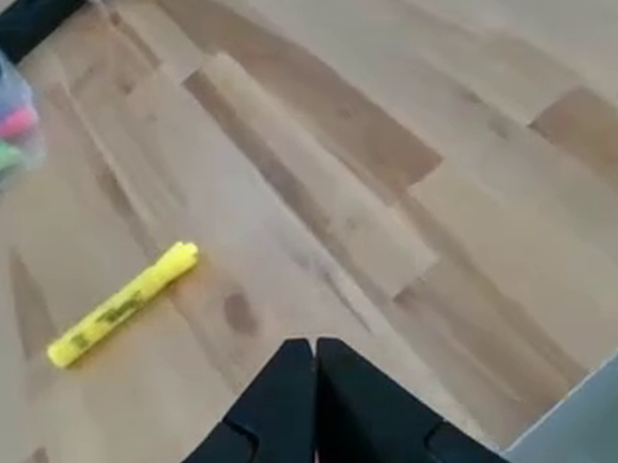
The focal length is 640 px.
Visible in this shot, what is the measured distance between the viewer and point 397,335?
34.3 centimetres

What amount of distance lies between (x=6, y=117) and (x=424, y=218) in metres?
0.371

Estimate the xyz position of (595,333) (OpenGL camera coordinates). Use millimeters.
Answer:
(132, -48, -306)

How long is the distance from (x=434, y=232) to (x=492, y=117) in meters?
0.081

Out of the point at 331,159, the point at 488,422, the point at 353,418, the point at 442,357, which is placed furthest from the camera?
the point at 331,159

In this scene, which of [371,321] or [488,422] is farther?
[371,321]

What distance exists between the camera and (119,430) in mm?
381

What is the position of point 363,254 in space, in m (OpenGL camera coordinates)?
(0.031, -0.014, -0.377)

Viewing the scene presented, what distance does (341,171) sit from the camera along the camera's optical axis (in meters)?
0.416

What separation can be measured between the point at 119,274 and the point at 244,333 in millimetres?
121

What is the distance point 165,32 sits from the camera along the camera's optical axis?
577 mm

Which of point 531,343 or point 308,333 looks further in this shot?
point 308,333

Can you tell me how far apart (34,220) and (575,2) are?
16.81 inches

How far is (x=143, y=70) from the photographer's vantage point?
56.2cm

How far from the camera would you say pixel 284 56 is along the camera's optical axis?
494 mm

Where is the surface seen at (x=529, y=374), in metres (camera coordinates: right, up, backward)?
(0.103, -0.068, -0.308)

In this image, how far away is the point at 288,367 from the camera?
91mm

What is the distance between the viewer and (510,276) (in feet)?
1.104

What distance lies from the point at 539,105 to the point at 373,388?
1.101 ft

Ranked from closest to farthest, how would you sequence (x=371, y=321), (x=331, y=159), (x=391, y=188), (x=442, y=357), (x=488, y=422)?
(x=488, y=422) → (x=442, y=357) → (x=371, y=321) → (x=391, y=188) → (x=331, y=159)

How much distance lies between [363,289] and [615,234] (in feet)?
0.425

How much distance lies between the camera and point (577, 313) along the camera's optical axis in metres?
0.314

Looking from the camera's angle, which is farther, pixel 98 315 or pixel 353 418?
pixel 98 315
